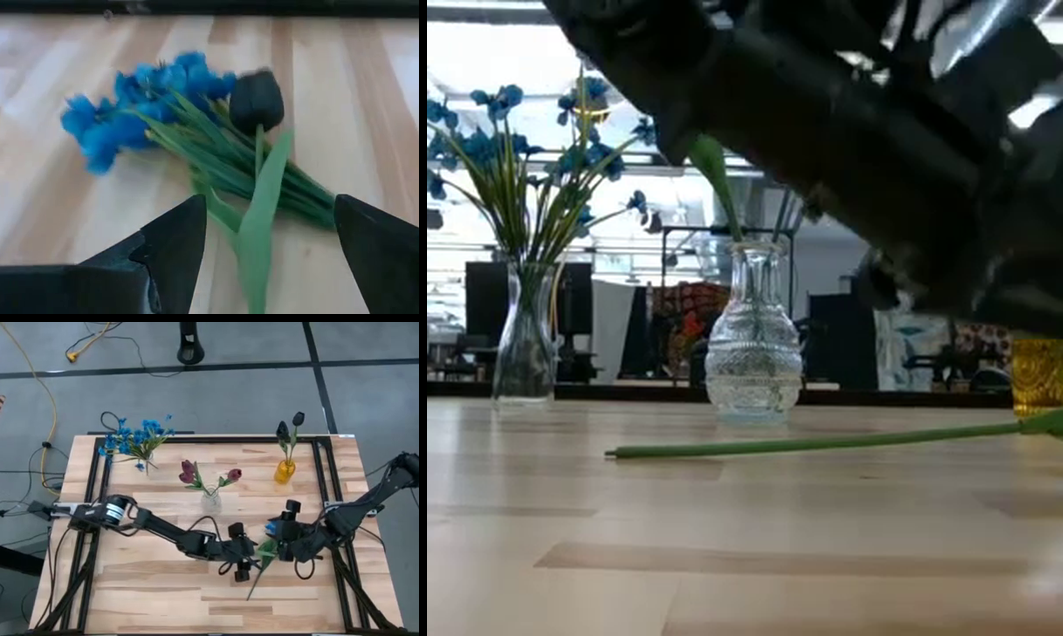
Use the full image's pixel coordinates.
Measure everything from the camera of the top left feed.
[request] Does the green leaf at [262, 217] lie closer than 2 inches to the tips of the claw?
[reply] yes
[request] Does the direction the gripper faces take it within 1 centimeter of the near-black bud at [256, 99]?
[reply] no
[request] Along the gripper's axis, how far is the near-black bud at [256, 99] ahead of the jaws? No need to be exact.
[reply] approx. 8 centimeters
